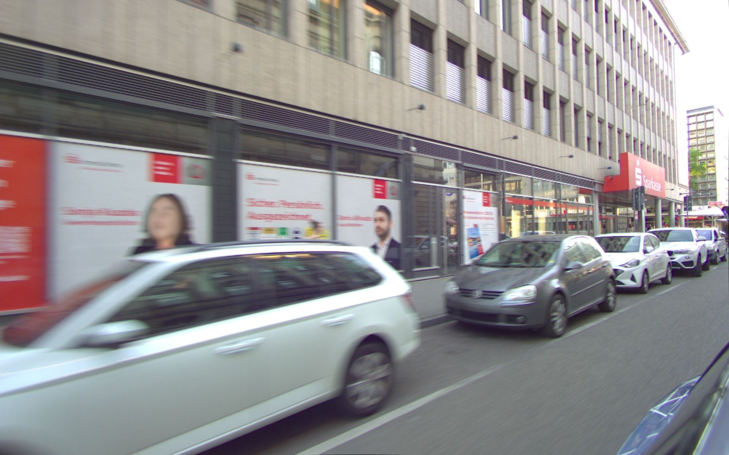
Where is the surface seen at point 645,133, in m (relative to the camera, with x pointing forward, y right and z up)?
(26.77, 20.32, 6.15)

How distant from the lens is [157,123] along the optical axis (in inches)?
295

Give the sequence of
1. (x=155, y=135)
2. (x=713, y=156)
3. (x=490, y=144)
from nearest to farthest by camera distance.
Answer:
(x=155, y=135) → (x=490, y=144) → (x=713, y=156)

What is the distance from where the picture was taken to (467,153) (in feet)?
41.0

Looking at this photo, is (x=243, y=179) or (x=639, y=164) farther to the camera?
(x=639, y=164)

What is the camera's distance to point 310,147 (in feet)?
32.0

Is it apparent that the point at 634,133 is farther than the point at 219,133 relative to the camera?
Yes

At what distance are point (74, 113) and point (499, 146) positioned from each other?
12.2m

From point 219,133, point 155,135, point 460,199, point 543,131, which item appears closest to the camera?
point 219,133

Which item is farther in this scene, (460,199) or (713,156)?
(713,156)

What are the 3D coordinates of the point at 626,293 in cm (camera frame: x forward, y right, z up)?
(904, 639, -163)

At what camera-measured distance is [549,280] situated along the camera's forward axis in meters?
5.45

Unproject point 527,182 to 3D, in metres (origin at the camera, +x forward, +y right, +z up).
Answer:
(16.21, 7.23, 1.70)

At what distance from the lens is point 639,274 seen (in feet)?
29.8

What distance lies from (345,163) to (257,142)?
3584mm

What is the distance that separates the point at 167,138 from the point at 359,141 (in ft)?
14.7

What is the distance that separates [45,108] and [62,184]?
191cm

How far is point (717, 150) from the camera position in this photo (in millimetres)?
55924

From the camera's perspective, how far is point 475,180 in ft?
48.3

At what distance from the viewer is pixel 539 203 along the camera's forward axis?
51.4 ft

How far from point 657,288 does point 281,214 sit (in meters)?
9.62

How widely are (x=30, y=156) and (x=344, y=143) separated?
5712 mm

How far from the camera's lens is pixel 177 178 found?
6670 mm
